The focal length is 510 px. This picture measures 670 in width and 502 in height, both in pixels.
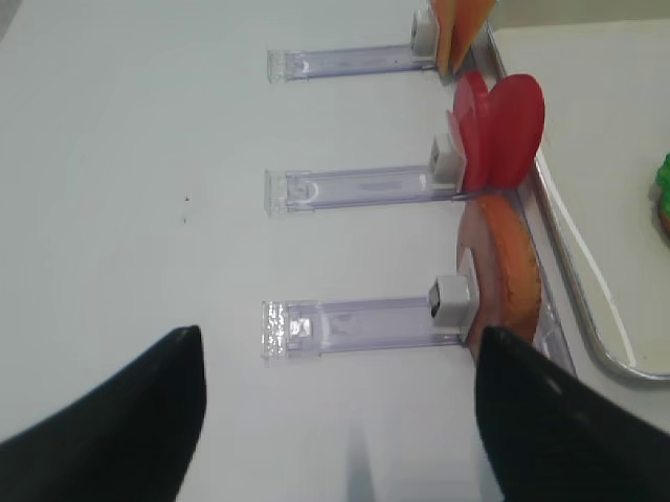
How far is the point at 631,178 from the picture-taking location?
0.39 metres

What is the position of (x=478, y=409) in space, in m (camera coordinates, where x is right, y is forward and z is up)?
(0.032, 0.116, -0.041)

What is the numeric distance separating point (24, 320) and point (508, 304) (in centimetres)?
30.8

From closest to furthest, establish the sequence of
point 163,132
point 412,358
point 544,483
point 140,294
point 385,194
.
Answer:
point 544,483 < point 412,358 < point 140,294 < point 385,194 < point 163,132

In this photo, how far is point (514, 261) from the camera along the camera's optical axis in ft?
0.80

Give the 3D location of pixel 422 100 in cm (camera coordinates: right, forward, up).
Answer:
(7.5, 44.7, 11.0)

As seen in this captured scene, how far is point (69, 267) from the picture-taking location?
0.37 meters

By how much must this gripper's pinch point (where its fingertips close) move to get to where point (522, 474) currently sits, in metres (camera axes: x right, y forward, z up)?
(0.033, -0.027, -0.017)

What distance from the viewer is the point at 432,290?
12.15 inches

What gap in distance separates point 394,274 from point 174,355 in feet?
0.86

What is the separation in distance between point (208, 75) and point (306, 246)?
215mm

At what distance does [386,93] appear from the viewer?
0.45 metres

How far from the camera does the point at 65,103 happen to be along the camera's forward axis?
0.47 meters

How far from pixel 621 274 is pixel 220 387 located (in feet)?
0.89

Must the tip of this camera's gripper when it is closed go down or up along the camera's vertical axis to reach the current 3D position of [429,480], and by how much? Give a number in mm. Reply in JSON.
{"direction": "down", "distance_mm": 109}

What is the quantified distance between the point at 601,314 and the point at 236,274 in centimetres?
24.2

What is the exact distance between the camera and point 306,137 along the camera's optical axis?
0.43 m

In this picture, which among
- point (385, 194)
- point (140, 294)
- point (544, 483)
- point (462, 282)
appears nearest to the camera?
point (544, 483)

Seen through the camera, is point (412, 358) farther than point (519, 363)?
Yes

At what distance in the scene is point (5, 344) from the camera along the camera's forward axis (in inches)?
13.24

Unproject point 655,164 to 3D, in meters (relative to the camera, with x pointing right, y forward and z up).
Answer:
(0.243, 0.393, 0.048)

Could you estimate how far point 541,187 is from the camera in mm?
382

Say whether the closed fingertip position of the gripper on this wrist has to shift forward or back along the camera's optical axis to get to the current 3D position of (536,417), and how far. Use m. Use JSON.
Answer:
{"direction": "back", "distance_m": 0.033}

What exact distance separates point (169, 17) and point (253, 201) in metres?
0.27

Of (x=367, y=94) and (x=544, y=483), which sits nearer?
(x=544, y=483)

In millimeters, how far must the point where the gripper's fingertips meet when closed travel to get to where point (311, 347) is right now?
210

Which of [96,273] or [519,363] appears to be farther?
[96,273]
